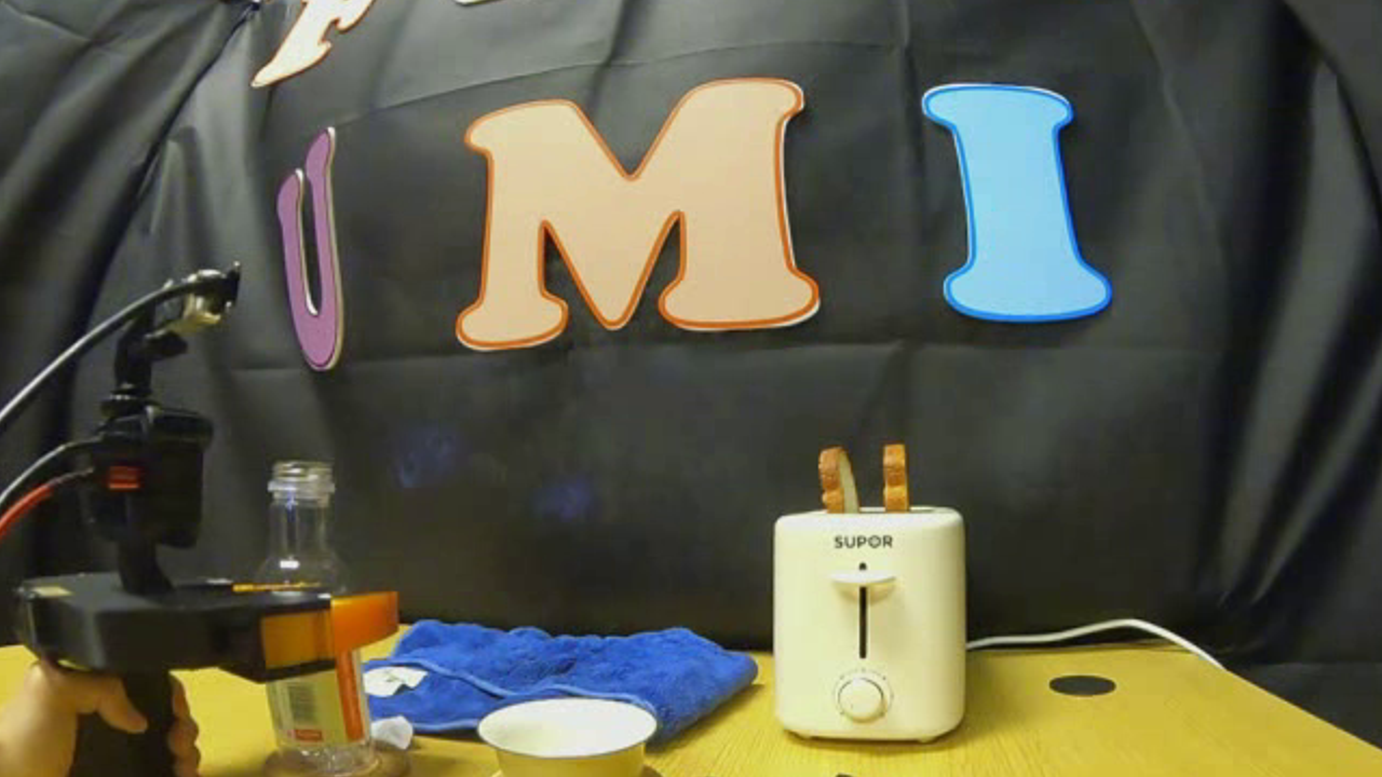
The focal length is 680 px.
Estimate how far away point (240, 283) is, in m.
0.717
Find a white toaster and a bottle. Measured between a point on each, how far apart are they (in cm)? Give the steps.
White toaster: pixel (864, 564), depth ~ 41.9 cm
Bottle: pixel (318, 737), depth ~ 29.8 cm
Gap in the image plane ~ 33.3 cm
Depth gap = 41.9 - 29.8 = 12.1 cm
Distance = sqrt(gap in the image plane**2 + depth gap**2) = sqrt(33.3**2 + 12.1**2) = 35.4 cm
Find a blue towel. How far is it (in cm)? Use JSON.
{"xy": [491, 668], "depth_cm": 50.2}
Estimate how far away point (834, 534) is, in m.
0.427
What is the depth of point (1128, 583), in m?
0.613
